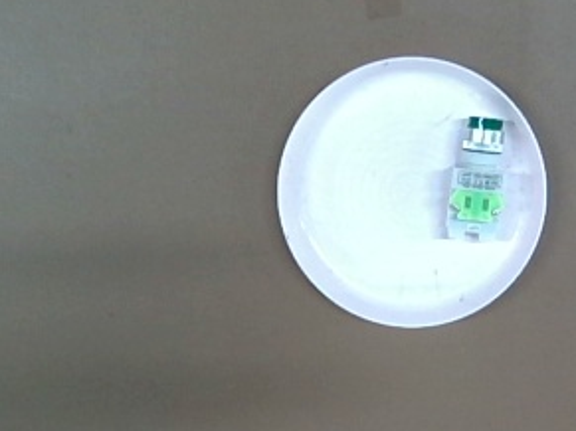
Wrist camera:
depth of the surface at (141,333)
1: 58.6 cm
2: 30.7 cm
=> 1
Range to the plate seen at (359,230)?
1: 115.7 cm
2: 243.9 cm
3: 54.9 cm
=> 3
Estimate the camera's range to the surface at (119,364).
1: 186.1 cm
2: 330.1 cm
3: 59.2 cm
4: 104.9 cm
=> 3
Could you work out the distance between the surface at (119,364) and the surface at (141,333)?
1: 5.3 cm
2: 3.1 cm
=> 2
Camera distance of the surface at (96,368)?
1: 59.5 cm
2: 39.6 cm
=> 1
